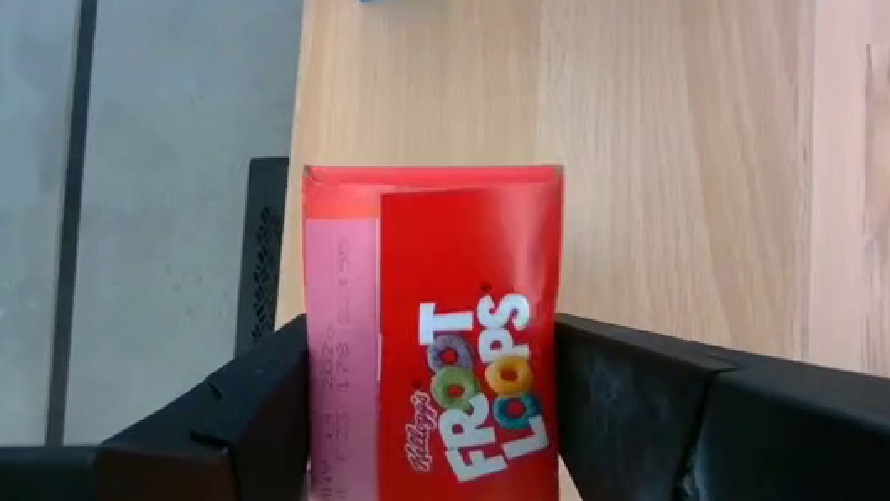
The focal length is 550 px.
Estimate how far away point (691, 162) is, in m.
0.190
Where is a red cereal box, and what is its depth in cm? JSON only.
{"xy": [434, 323], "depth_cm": 8.3}
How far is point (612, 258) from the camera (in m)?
0.196
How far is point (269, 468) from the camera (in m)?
0.070
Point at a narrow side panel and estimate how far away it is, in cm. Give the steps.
Position in the image: (335, 416)
Endpoints: (311, 380), (376, 379)
Apparent size = sqrt((376 - 311)^2 + (380 - 379)^2) = 65 px
Actual size ≈ 1.0 cm
Depth = focal length * actual size / apparent size = 550 * 1.0 / 65 = 8.5 cm
